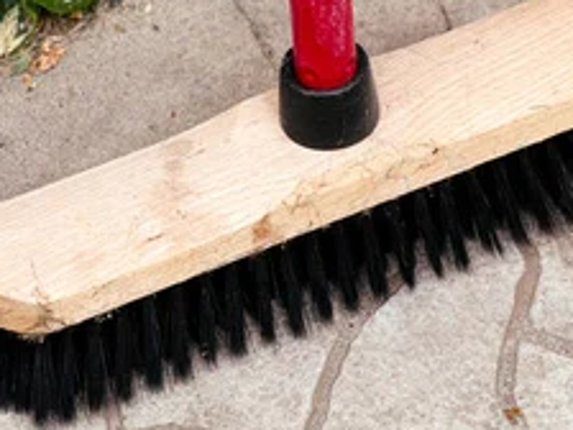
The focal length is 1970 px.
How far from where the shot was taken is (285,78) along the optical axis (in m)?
2.07

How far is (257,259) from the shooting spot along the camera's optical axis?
2151 millimetres

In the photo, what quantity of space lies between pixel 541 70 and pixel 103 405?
600 mm

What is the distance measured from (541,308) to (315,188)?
13.2 inches

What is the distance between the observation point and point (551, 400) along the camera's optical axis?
2.16 metres

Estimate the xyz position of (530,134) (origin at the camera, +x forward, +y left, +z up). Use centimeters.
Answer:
(212, -26, 9)

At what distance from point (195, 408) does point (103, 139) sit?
0.36m

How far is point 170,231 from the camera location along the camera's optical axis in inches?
79.9

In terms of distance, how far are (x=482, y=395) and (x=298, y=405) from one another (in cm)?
20

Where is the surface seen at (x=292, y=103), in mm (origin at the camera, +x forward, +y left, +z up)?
(2054, -7, 116)

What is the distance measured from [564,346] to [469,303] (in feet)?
0.38

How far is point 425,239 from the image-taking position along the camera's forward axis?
2.21 m

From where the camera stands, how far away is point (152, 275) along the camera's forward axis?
6.64ft

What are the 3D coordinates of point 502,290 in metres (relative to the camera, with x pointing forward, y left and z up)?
(2.24, -0.24, -0.09)

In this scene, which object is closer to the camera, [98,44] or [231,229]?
[231,229]

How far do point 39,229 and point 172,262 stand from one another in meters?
0.14

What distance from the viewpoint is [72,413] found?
7.06ft

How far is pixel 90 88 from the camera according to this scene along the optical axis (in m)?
2.38

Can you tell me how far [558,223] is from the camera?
2.28 m
